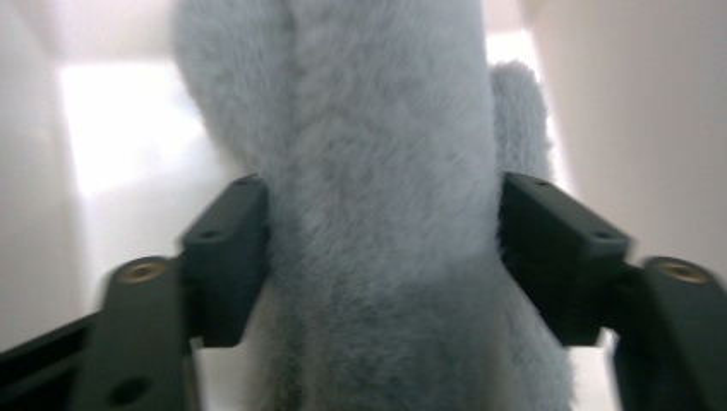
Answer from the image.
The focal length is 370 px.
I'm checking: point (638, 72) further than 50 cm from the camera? no
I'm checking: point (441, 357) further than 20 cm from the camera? no
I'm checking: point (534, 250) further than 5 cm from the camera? yes
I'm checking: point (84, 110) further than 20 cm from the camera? no
